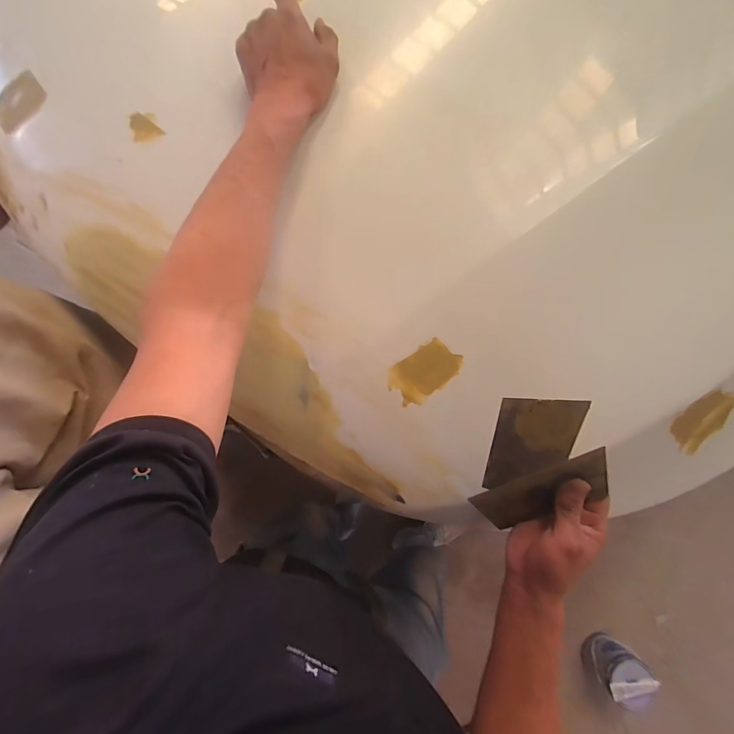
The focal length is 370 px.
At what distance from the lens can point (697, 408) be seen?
424 mm

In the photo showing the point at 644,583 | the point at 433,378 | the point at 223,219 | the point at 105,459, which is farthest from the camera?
the point at 644,583

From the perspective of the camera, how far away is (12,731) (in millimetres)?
139

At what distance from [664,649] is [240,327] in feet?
6.56

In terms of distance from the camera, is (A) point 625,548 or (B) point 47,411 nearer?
(B) point 47,411

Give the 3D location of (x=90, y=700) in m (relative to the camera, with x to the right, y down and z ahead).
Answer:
(-0.113, 0.137, 0.150)

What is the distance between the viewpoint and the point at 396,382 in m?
0.42

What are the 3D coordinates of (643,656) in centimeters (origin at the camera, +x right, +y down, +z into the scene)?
(108.4, 113.3, 143.5)

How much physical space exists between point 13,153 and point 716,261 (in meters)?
1.07

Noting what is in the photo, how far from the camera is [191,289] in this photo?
29.7 centimetres

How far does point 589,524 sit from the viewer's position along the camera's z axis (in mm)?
380

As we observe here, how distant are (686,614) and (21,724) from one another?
2.03 meters

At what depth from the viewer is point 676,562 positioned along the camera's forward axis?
4.844 feet

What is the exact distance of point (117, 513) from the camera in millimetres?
199

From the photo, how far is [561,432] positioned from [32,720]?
0.37 metres

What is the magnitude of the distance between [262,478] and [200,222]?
0.99 meters

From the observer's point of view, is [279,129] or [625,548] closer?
[279,129]

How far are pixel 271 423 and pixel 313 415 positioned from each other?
62 mm

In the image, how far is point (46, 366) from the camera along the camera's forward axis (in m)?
0.45

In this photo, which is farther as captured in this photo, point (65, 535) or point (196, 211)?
point (196, 211)

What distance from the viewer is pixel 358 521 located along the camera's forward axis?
138.5 centimetres

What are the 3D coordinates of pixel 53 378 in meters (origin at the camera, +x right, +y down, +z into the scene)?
(-0.387, 0.014, 0.452)

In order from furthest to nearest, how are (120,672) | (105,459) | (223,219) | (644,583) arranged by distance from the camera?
(644,583) > (223,219) > (105,459) > (120,672)
